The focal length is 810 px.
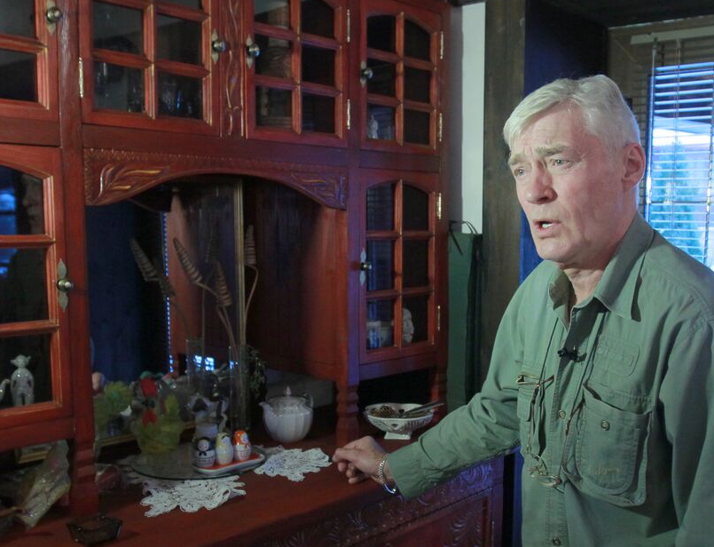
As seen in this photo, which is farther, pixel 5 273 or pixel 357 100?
pixel 357 100

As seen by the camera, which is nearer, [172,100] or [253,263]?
[172,100]

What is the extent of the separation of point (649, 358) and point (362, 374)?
3.46 feet

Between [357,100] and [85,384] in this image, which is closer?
[85,384]

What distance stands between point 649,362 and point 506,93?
4.44ft

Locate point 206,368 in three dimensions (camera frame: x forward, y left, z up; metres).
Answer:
(2.25, 0.42, -0.27)

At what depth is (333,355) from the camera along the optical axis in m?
2.27

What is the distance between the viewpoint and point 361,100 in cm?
224

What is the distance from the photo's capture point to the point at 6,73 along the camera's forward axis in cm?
154

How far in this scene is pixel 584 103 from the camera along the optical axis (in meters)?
1.47

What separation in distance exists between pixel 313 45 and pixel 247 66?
253 mm

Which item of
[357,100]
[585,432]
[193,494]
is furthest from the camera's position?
[357,100]

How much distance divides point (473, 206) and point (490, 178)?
0.40 feet

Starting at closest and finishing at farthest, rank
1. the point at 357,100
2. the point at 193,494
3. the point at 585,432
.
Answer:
the point at 585,432, the point at 193,494, the point at 357,100

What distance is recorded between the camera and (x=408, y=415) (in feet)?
7.83

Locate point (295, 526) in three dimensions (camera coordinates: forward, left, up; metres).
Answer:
(1.73, 0.13, -0.55)

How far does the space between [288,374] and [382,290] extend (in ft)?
1.55

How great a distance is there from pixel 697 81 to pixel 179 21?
5.45ft

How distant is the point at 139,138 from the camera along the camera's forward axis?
1733 millimetres

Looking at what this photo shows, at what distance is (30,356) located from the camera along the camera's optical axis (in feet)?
5.17

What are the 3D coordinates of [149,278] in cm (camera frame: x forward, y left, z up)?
(215, 55, -1)

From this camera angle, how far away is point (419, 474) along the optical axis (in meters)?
1.84

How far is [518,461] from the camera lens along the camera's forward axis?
2.54 meters
